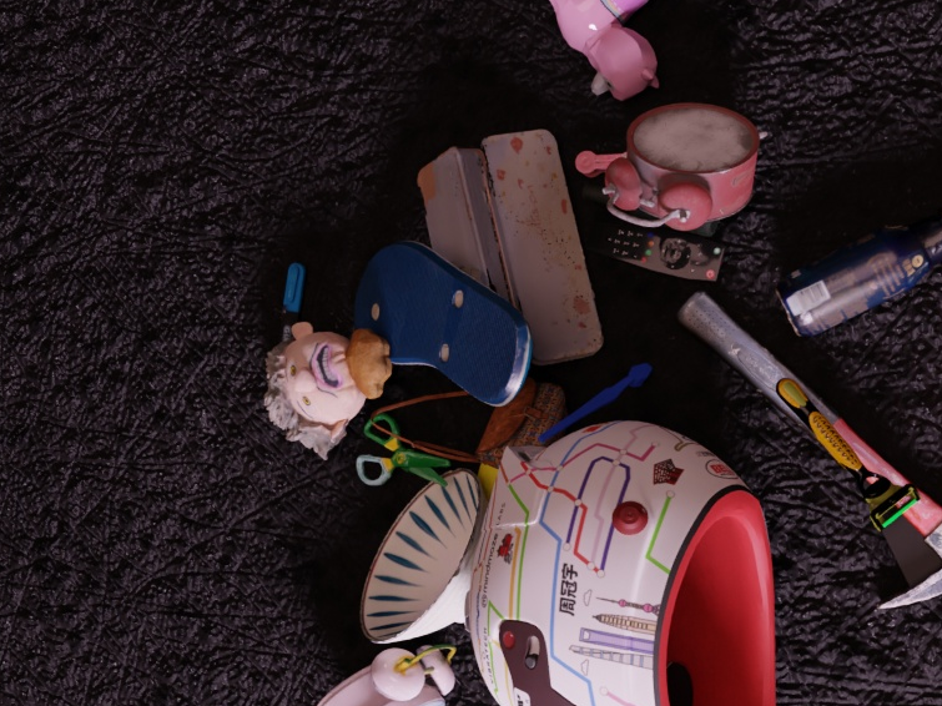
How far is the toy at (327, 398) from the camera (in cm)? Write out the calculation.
Opposite edges: (374, 332), (288, 439)
True size parallel to the image plane ≈ 13.1 cm
Size in the image = √((374 - 288)² + (439 - 332)²) = 137 px
Focal length ≈ 1140 px
Distance from the camera = focal length × true size / size in the image = 1140 × 13.1 / 137 = 109.0 cm
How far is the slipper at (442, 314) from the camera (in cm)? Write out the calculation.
Opposite edges: (364, 274), (524, 382)
True size parallel to the image plane ≈ 17.3 cm
Size in the image = √((524 - 364)² + (382 - 274)²) = 193 px
Distance from the camera = focal length × true size / size in the image = 1140 × 17.3 / 193 = 102.2 cm
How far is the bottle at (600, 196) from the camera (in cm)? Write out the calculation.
Opposite edges: (582, 194), (715, 235)
True size parallel to the image plane ≈ 12.4 cm
Size in the image = √((715 - 582)² + (235 - 194)²) = 139 px
Distance from the camera = focal length × true size / size in the image = 1140 × 12.4 / 139 = 101.7 cm
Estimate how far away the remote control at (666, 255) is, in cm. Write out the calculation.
Opposite edges: (590, 240), (721, 263)
True size parallel to the image plane ≈ 11.9 cm
Size in the image = √((721 - 590)² + (263 - 240)²) = 133 px
Distance from the camera = focal length × true size / size in the image = 1140 × 11.9 / 133 = 102.0 cm
